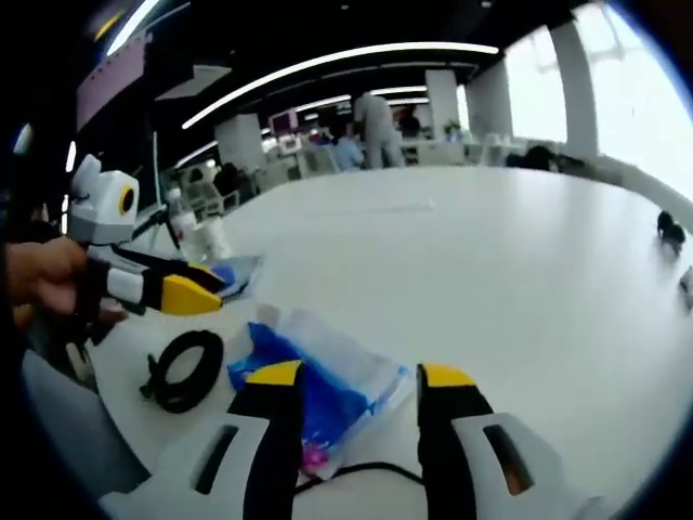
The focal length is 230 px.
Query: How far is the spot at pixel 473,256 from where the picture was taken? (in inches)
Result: 11.5 inches
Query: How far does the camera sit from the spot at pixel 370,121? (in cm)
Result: 228.8 centimetres
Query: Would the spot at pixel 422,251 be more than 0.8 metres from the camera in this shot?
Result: no
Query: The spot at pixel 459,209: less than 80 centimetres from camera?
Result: yes
